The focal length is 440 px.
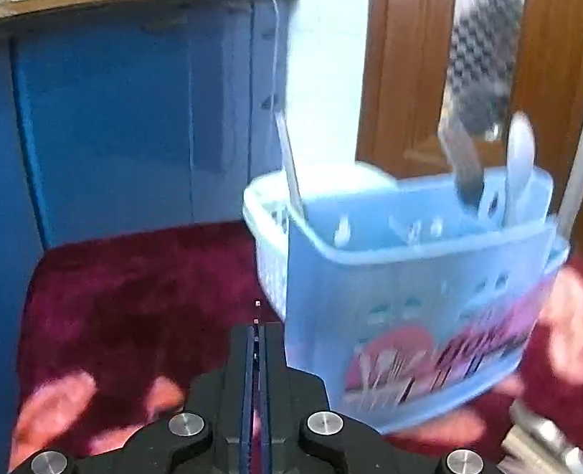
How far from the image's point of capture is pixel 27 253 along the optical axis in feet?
1.774

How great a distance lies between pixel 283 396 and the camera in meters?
0.090

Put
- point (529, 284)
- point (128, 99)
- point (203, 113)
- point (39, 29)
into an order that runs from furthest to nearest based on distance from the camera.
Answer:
point (203, 113)
point (128, 99)
point (39, 29)
point (529, 284)

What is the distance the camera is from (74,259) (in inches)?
15.81

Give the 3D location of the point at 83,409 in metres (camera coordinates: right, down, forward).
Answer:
(-0.136, 0.117, 0.256)

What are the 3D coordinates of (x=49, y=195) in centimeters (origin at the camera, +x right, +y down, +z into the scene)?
(-34.5, -5.8, 56.4)

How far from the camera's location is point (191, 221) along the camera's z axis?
1062 millimetres

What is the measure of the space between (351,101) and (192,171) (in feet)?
2.721

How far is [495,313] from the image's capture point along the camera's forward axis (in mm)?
232

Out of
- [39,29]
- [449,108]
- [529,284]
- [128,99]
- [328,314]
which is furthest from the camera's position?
[449,108]

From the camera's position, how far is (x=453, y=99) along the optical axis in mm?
1501

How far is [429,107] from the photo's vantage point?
152.8 cm

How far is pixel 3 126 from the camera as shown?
1.484 ft

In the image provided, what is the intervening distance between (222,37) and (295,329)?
93.8 centimetres

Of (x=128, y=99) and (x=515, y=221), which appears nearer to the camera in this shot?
(x=515, y=221)

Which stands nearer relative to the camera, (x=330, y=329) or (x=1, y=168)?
(x=330, y=329)

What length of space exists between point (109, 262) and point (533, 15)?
154.2 cm

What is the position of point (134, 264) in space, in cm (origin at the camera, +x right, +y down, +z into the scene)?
(-14.8, 2.7, 40.1)

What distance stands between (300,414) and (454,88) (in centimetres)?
161.9

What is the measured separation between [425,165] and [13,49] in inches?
58.34

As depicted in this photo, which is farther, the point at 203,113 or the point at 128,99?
the point at 203,113

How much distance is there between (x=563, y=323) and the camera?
347 millimetres

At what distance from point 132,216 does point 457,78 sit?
1.240m
